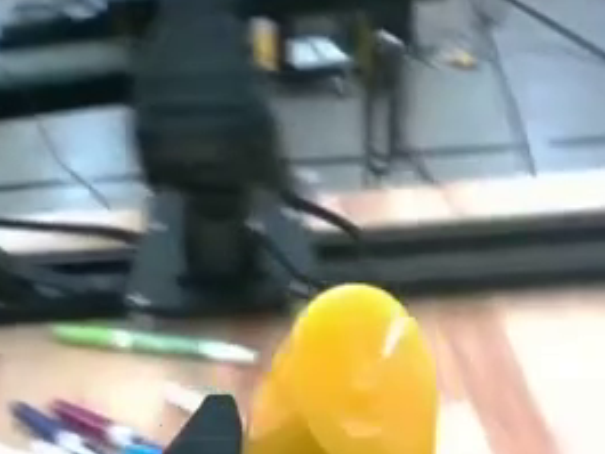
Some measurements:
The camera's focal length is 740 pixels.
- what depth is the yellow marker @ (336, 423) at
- ~6.4 cm
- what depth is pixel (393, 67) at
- ~136.8 cm
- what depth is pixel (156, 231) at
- ~53.9 cm
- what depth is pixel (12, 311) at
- ~48.6 cm
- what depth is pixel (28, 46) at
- ~92.3 cm
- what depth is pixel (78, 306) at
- ~48.8 cm
